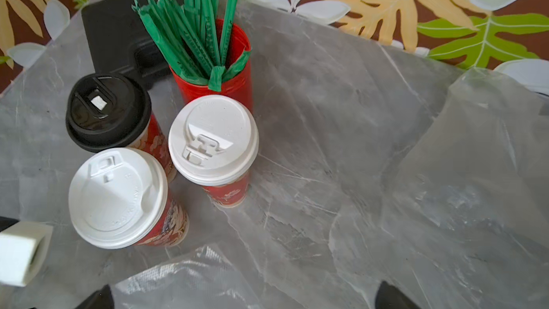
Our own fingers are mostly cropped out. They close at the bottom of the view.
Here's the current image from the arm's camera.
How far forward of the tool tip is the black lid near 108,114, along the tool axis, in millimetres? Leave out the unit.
189
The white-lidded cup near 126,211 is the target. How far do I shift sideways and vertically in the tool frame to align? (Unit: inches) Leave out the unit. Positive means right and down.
(-3.9, 2.2)
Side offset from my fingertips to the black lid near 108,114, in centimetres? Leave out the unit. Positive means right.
-13.2
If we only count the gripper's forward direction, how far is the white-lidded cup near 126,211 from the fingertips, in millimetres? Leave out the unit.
120
